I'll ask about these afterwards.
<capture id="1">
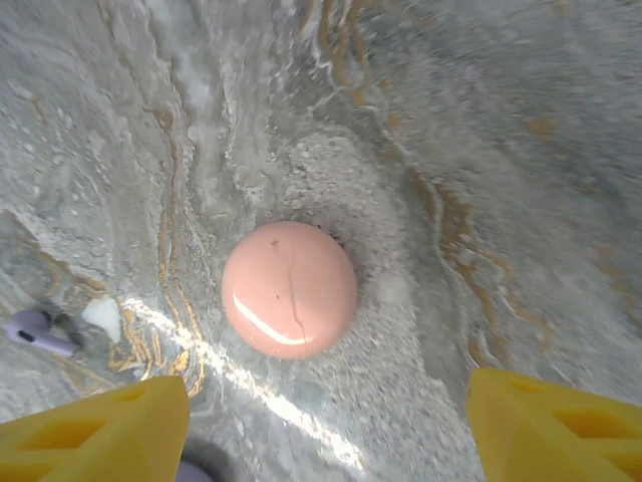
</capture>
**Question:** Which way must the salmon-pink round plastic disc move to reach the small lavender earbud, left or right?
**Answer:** left

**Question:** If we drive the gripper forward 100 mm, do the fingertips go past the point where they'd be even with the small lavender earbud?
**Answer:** yes

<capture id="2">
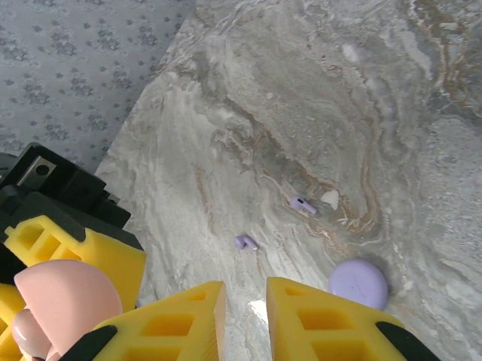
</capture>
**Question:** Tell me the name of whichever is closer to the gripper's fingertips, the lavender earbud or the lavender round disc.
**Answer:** lavender round disc

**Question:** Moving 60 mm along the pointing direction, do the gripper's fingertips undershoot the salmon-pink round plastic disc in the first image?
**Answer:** no

